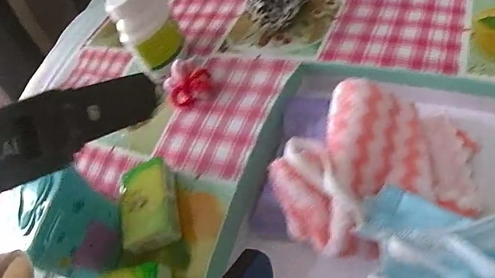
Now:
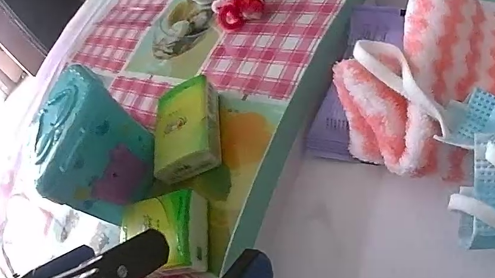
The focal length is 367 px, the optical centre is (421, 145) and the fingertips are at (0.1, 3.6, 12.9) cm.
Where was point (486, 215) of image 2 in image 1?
out of view
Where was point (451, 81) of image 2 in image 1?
[368, 174]
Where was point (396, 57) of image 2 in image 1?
[320, 157]
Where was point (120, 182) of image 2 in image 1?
[95, 251]
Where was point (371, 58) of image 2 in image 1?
[299, 159]
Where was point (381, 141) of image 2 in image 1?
[311, 229]
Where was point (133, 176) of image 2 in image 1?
[107, 246]
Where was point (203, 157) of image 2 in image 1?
[166, 233]
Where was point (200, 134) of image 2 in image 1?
[161, 213]
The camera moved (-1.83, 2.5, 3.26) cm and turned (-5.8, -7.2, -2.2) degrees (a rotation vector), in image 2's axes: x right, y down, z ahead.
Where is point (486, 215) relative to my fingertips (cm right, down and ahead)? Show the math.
In image 1: out of view, so can't triangulate
Depth: about 13.1 cm
Right of the camera = (x - centre x) * depth / focal length = (486 - 421) * 13.1 / 367 = 2.3 cm
Down from the camera = (y - centre y) * depth / focal length = (215 - 145) * 13.1 / 367 = 2.5 cm
Offset = (right, down, depth) - fingertips = (2.3, 2.5, 13.1) - (0.1, 3.6, 12.9) = (2.2, -1.1, 0.2) cm
Is that point where the fingertips would close? maybe
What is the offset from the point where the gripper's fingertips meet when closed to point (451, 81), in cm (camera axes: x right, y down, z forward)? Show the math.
In image 1: (368, 174)
Lens distortion: small
Corrected for the turn = (368, 174) rotated by (5.8, 7.2, 2.2) degrees = (414, 135)
Disparity in y = 135 - 81 = 54 px
Pixels from centre = 135 - 145 = -10 px
Depth = (focal length * move down - pixels from centre * move ahead) / disparity = (367 * 2.5 - (-10) * 3.26) / 54 = (917.5 - (-32.6)) / 54 = 950.1 / 54 = 17.6 cm
Right of the camera = (x - centre x) * depth / focal length = (451 - 421) * 17.6 / 367 = 1.4 cm
Down from the camera = (y - centre y) * depth / focal length = (81 - 145) * 17.6 / 367 = -3.1 cm
Offset = (right, down, depth) - fingertips = (1.4, -3.1, 17.6) - (0.1, 3.6, 12.9) = (1.3, -6.7, 4.7) cm
Is that point where the fingertips would close? no
